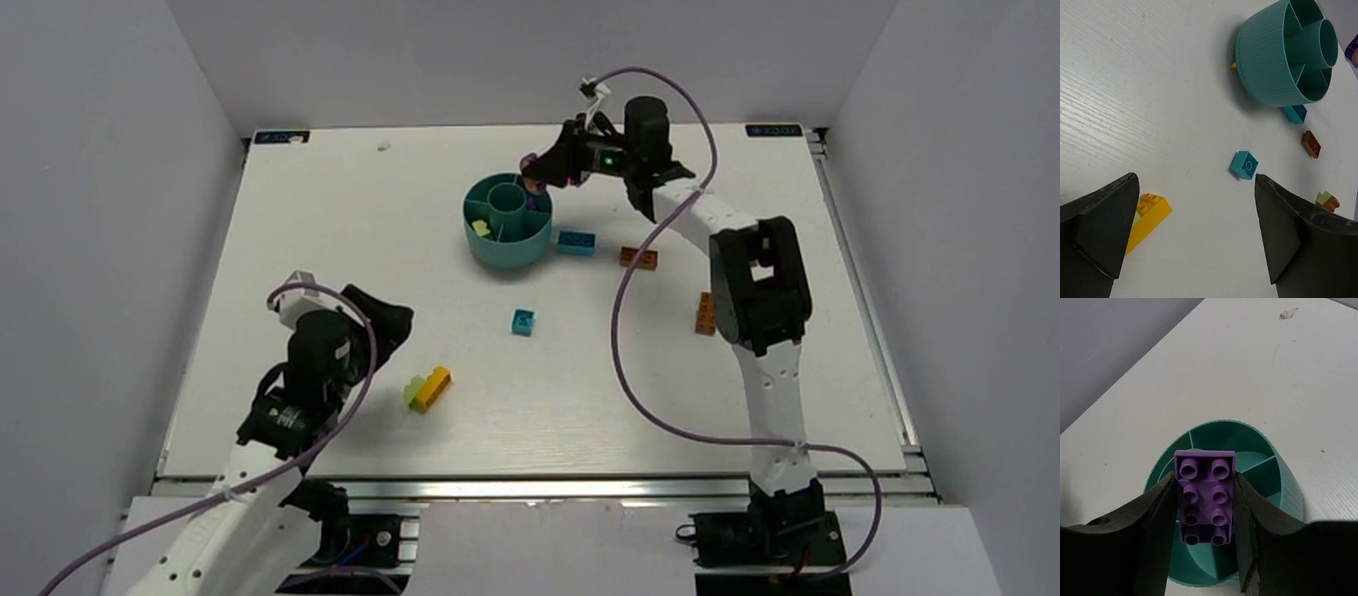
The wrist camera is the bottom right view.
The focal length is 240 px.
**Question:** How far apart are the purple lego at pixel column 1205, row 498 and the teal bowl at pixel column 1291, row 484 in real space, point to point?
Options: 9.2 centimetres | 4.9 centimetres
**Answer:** 9.2 centimetres

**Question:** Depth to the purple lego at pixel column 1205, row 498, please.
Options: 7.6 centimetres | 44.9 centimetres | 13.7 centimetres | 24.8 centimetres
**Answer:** 13.7 centimetres

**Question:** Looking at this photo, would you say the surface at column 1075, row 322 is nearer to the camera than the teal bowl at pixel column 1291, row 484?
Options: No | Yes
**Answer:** No

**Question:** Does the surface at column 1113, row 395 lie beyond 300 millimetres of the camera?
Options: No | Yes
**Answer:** Yes

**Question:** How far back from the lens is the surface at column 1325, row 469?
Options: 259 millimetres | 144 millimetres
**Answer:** 259 millimetres

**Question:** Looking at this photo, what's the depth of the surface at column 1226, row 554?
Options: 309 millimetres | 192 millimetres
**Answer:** 192 millimetres

